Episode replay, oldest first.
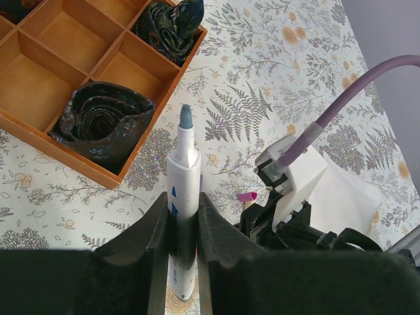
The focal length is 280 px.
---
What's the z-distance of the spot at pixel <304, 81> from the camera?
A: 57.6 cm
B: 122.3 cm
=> A
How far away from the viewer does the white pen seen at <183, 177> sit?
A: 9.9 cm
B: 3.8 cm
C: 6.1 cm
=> A
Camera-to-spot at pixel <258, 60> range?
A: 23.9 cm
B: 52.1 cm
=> B
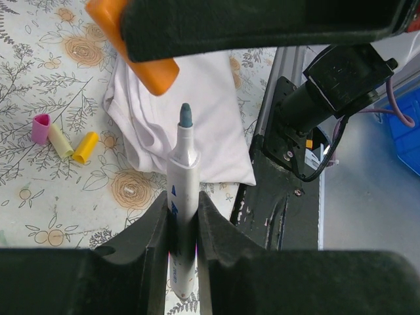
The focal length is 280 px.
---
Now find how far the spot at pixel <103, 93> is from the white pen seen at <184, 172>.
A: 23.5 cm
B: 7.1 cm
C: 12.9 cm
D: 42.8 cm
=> A
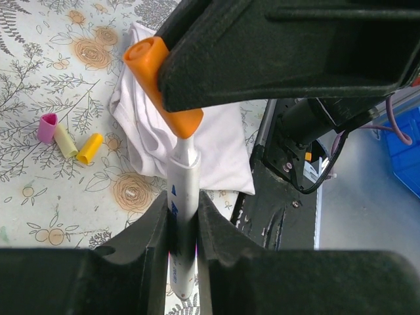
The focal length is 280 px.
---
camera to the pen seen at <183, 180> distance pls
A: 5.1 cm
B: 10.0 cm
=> B
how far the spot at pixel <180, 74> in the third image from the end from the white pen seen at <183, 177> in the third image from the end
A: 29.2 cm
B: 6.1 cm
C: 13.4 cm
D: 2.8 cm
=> A
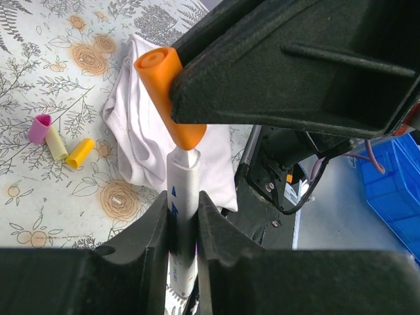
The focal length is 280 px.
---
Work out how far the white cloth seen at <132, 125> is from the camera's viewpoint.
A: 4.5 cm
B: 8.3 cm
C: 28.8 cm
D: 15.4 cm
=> C
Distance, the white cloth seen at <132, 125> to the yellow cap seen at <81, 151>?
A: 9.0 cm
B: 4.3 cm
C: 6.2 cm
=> C
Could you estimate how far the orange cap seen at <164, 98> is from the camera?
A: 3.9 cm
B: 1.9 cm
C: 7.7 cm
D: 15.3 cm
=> C
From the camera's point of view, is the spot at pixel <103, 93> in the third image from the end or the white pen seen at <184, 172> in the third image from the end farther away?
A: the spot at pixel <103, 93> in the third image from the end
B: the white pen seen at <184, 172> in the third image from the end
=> A
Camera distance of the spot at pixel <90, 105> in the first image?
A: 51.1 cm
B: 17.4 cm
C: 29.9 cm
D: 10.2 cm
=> C
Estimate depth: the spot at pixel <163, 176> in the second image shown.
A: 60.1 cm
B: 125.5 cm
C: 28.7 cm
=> C
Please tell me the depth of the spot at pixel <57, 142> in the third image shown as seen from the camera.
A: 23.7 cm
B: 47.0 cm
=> A
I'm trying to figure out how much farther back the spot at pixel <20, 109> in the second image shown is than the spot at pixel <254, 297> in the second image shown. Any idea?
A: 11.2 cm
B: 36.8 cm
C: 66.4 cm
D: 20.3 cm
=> D
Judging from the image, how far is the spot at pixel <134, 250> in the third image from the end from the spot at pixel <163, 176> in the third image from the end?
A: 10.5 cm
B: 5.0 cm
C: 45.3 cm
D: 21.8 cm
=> D
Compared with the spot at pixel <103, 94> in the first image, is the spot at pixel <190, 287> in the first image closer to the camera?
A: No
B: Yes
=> B
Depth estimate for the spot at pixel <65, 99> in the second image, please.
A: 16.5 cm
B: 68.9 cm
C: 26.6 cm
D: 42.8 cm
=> C
